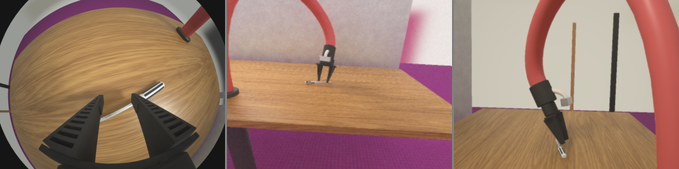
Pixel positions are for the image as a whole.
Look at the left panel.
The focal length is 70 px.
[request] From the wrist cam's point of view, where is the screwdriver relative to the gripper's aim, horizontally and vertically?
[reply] Shift it 1.8 inches to the right and 0.1 inches up.
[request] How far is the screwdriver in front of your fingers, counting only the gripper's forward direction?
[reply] Something like 0.2 inches.
